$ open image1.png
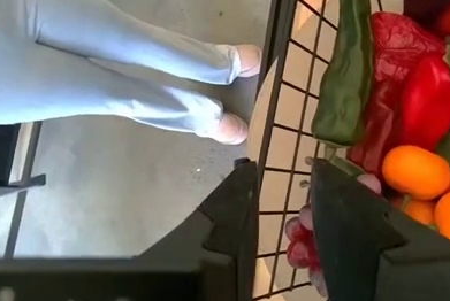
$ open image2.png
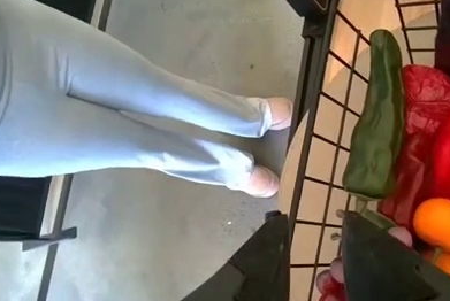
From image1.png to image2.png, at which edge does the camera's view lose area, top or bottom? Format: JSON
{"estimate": "bottom"}
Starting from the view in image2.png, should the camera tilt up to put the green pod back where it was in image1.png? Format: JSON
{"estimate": "no"}
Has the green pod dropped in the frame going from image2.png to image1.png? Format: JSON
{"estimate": "no"}
